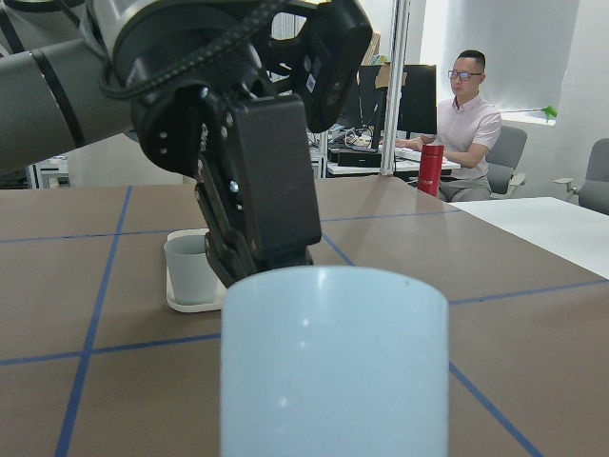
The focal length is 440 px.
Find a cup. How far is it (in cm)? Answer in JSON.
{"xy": [335, 351], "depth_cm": 13.1}
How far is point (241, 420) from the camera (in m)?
0.138
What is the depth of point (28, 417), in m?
0.409
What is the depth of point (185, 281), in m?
0.590
